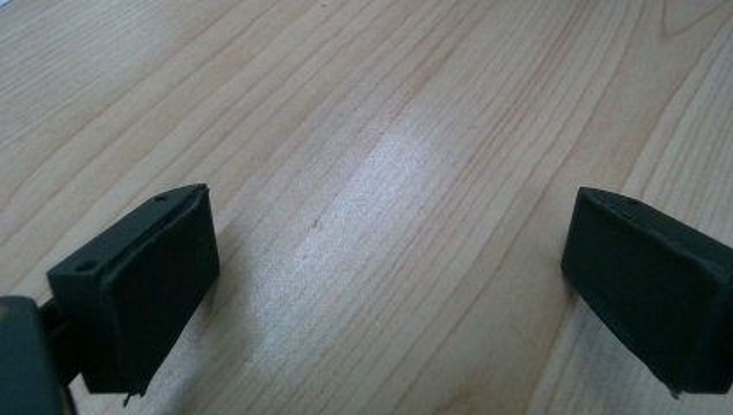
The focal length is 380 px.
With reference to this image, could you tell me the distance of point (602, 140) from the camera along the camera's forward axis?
0.117m

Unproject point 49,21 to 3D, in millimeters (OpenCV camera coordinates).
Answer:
(-112, -65, 131)

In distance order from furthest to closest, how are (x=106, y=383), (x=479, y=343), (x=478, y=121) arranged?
(x=478, y=121) > (x=479, y=343) > (x=106, y=383)

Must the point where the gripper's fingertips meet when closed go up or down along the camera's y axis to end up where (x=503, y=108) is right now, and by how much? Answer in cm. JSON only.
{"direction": "up", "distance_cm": 3.4}

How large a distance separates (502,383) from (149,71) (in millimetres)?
140

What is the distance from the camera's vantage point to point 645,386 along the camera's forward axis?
90 millimetres

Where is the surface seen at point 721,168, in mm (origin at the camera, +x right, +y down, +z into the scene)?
(109, -12, 114)

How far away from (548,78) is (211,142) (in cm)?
11.2

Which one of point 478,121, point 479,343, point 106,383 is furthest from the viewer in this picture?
point 478,121

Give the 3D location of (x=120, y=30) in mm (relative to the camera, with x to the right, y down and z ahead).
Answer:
(-86, -62, 130)

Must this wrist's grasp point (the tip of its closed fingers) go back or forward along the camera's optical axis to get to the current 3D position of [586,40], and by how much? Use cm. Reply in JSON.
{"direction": "forward", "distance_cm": 2.2}

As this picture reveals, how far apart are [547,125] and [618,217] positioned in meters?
0.054

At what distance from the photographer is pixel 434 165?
0.369 feet

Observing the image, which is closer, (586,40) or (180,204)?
(180,204)

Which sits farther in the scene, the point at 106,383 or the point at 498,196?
the point at 498,196

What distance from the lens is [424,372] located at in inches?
3.56

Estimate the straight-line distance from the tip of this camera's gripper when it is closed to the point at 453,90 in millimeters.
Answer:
46

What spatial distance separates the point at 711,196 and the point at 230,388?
0.144m

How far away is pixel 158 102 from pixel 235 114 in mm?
26

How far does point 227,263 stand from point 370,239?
0.127 feet

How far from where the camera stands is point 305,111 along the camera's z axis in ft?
0.390

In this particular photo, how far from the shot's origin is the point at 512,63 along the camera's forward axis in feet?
0.422

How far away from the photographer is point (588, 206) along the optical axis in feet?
0.268

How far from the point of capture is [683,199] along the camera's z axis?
0.110 meters

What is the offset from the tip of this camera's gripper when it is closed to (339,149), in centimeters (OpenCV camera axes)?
(-1.8, -2.0, 0.2)

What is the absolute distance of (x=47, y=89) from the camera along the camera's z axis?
0.393 feet
